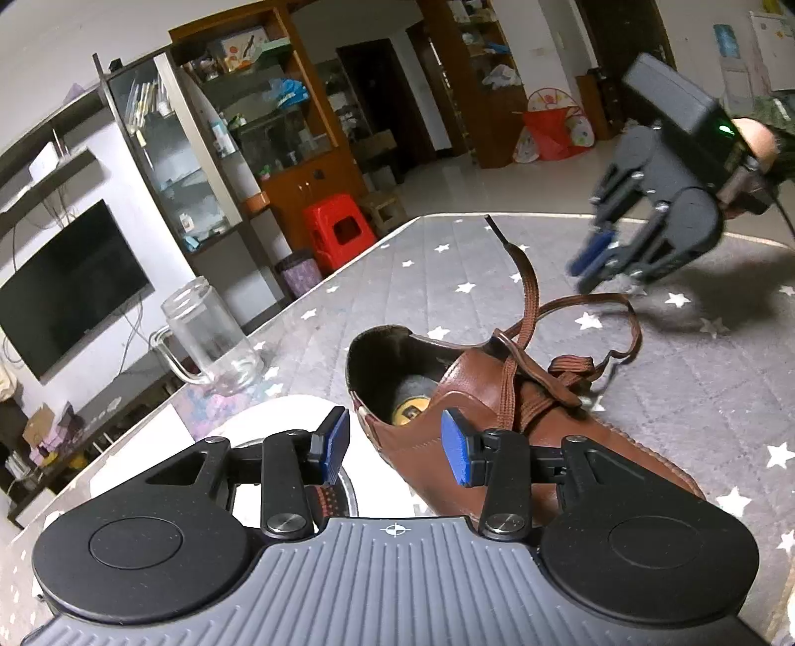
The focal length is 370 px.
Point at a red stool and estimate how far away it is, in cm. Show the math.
Position in the image: (341, 234)
Edge pixels: (313, 243), (361, 215)
Span in pixels = √((361 - 313)² + (243 - 215)²) = 56 px
Physical span ≈ 34.4 cm
Distance from the camera = focal length · physical span / span in pixels = 370 · 34.4 / 56 = 227.3 cm
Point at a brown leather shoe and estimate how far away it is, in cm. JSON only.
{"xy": [404, 377], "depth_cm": 23.8}
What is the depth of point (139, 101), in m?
1.315
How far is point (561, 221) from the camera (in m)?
0.445
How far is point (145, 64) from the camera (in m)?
1.244
